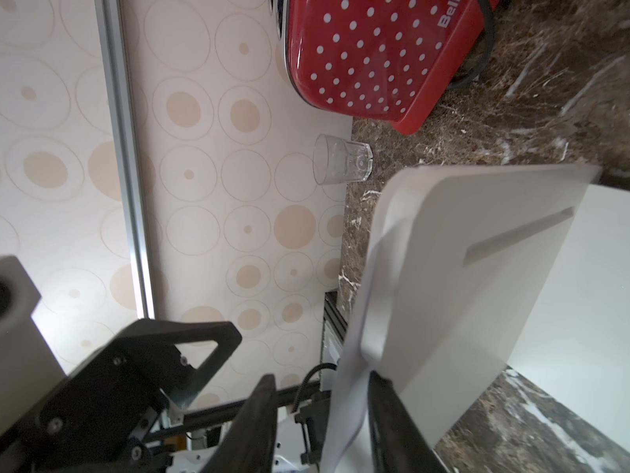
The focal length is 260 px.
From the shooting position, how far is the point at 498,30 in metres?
0.246

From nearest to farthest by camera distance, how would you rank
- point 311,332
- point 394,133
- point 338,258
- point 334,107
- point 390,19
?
point 390,19 → point 334,107 → point 394,133 → point 338,258 → point 311,332

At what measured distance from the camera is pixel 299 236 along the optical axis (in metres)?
0.655

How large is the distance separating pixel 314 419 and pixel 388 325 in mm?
405

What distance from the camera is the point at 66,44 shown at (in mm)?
434

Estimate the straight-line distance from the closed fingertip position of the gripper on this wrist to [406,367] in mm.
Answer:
32

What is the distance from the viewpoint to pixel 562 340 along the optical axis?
7.48 inches

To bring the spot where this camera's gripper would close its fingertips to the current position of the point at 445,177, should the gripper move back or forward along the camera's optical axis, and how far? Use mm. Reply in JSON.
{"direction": "back", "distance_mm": 27}

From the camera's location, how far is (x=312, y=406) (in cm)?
41.5

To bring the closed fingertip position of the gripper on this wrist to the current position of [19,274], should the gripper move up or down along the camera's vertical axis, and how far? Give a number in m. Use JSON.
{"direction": "up", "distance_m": 0.032}

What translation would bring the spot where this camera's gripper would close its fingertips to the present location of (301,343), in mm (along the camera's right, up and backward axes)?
(-41, -233, -661)

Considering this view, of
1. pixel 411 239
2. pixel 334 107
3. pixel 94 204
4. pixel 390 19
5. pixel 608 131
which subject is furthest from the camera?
pixel 94 204

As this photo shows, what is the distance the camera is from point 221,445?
0.064 metres

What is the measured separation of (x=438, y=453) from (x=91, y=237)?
0.674m

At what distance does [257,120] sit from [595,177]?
52.3 cm

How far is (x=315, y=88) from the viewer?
0.897 feet

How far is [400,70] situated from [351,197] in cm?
29.6

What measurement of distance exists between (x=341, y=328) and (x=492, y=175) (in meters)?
0.587

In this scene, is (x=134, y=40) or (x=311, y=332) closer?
(x=134, y=40)

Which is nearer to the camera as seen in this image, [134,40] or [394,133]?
[394,133]

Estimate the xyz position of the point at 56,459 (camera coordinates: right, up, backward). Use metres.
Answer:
(-0.129, -0.104, -0.136)

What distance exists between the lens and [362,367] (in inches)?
3.51

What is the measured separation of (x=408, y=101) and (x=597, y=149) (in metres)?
0.179

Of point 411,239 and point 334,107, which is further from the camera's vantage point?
point 334,107

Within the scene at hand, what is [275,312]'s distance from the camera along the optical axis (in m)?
0.700

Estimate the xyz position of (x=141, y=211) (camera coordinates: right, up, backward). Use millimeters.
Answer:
(-329, 45, -512)

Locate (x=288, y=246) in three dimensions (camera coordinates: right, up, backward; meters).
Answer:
(-0.064, -0.022, -0.655)
